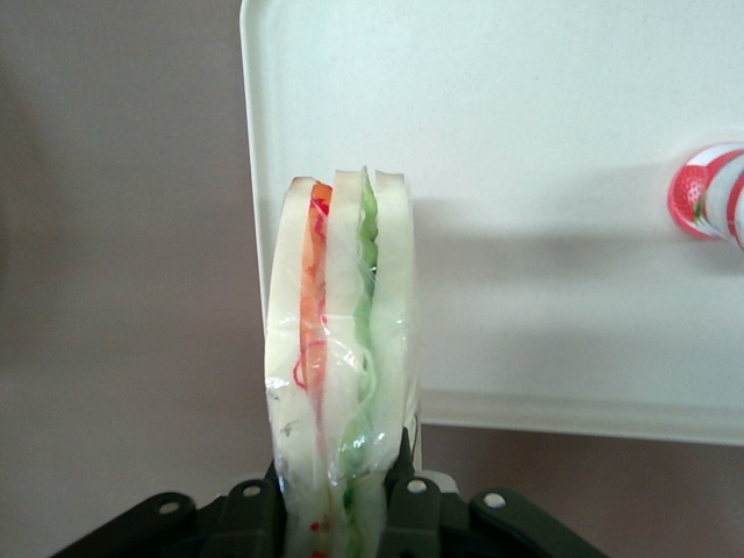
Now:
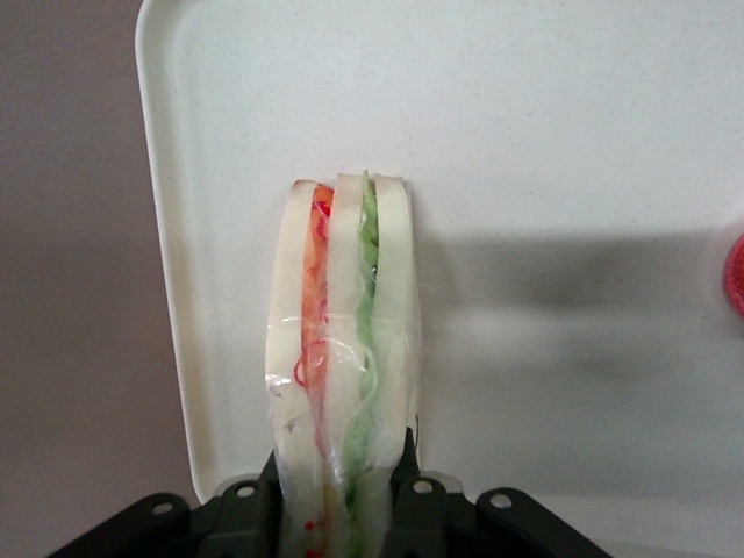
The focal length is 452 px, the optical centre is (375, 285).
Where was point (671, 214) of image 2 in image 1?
[633, 153]
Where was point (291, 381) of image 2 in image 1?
moved
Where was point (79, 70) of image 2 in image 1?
[183, 37]
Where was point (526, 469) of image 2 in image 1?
[526, 347]
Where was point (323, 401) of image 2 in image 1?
moved
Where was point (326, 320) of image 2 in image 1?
moved
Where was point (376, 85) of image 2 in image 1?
[424, 55]
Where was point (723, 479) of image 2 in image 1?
[664, 346]
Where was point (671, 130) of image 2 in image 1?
[634, 92]
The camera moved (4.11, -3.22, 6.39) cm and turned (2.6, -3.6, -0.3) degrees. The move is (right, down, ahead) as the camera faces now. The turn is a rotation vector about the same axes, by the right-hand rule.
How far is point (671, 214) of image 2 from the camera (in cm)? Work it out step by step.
In image 1: (633, 153)
Lens distortion: small
Corrected for the turn = (633, 153) rotated by (-2.6, 3.6, 0.3) degrees = (669, 172)
Disparity in y = 172 - 214 = -42 px
Pixels from centre = 172 - 285 = -113 px
Depth = (focal length * move down - pixels from centre * move ahead) / disparity = (452 * (-3.22) - (-113) * 6.39) / (-42) = (-1455.44 - (-722.07)) / (-42) = -733.37 / (-42) = 17.5 cm
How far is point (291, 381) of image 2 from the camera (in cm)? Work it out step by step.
In image 1: it moved, so can't triangulate
Estimated depth: about 13.7 cm
